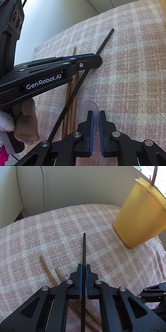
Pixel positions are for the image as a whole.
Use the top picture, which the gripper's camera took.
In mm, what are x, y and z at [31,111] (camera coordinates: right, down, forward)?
(-58, 31, 106)

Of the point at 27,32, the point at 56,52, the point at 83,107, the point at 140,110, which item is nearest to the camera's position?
the point at 140,110

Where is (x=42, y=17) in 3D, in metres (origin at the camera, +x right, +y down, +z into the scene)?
(-0.175, -0.267, 0.351)

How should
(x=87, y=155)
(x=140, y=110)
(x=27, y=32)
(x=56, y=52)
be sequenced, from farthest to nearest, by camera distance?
(x=27, y=32) > (x=56, y=52) > (x=140, y=110) > (x=87, y=155)

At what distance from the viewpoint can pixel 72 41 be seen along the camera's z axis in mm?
237

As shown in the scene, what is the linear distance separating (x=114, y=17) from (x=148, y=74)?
144 mm

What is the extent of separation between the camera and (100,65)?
0.152 meters

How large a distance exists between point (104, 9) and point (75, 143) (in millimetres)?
518

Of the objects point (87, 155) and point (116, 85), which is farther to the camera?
point (116, 85)

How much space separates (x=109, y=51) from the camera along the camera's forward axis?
152mm

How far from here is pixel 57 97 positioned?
0.635 feet

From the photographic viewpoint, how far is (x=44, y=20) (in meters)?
0.364

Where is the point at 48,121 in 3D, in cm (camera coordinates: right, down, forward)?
(-6.9, 7.3, 18.8)

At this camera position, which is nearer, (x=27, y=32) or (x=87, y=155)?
(x=87, y=155)

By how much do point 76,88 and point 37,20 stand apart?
368 mm

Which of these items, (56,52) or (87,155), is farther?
(56,52)

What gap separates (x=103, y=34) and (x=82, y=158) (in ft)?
0.665

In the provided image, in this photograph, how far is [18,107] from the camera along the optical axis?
0.100 metres

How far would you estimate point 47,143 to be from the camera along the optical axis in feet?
0.227

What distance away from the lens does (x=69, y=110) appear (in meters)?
0.160

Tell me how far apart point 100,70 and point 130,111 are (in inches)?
2.86

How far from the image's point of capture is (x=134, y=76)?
0.367 feet

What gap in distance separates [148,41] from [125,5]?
125 millimetres
